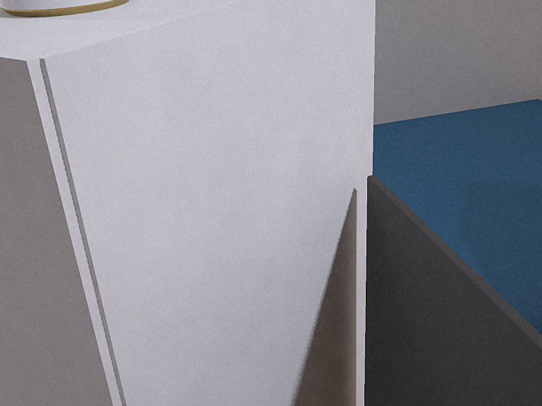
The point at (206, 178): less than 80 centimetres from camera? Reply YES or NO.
YES
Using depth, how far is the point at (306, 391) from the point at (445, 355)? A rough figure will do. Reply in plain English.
Around 17 centimetres.
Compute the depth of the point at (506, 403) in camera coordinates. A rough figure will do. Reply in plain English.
About 39 centimetres from the camera.
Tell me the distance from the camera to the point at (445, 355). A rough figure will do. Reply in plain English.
Maybe 46 centimetres.
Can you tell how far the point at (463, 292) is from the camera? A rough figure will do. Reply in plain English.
The depth is 42 centimetres.
